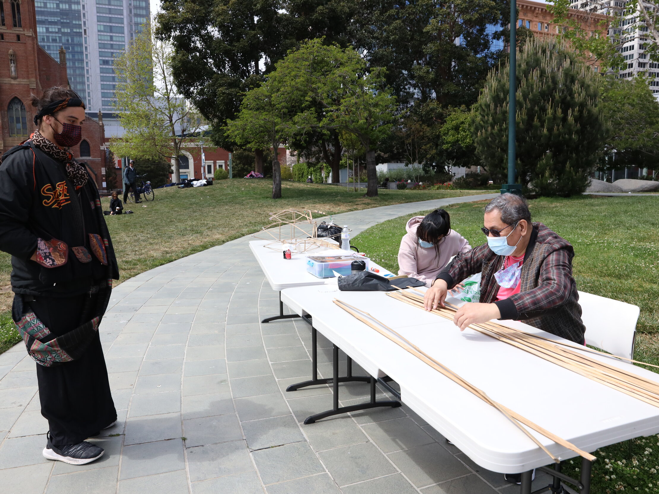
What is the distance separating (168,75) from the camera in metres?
31.1

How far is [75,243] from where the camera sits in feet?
7.49

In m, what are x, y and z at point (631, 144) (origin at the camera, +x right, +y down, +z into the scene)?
(16.90, -5.72, 26.68)

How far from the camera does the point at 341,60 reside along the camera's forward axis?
19.6m

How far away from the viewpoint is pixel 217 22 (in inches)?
985

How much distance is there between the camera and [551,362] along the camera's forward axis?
5.66 feet

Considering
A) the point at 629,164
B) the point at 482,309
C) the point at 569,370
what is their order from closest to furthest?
the point at 569,370 → the point at 482,309 → the point at 629,164

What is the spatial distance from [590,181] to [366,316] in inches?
742

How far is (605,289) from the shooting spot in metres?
5.26

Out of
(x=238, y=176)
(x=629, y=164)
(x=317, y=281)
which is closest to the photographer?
(x=317, y=281)

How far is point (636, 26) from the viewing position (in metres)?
12.8

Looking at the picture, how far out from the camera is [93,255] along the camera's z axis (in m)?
2.39

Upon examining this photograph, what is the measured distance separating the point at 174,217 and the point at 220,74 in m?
12.8

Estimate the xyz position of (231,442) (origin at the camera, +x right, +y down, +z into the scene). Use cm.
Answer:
(-54, 108, 259)

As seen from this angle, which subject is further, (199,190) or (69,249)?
(199,190)

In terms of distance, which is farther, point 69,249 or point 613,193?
point 613,193

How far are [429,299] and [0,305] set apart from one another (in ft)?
19.1

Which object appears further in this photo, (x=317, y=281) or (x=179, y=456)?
(x=317, y=281)

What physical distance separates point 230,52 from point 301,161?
27.3m

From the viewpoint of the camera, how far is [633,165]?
3200cm

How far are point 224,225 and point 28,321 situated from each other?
41.0 feet

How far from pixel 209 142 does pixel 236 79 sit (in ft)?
19.5

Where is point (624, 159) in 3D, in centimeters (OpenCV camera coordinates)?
(1907, -568, 3086)
